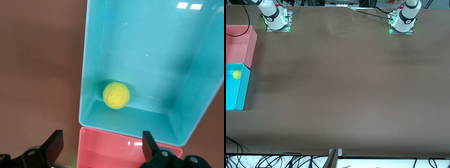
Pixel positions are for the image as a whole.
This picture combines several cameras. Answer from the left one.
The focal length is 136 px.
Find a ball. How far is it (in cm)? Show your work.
Pixel: (116, 95)
Edges: (110, 83), (122, 107)
Size in the image = √((122 - 110)² + (107 - 83)²) = 27 px
Actual size ≈ 6.4 cm
Depth = focal length × actual size / size in the image = 136 × 6.4 / 27 = 32.2 cm
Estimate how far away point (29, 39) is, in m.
0.33
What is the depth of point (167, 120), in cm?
36.1
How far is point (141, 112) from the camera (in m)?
0.37
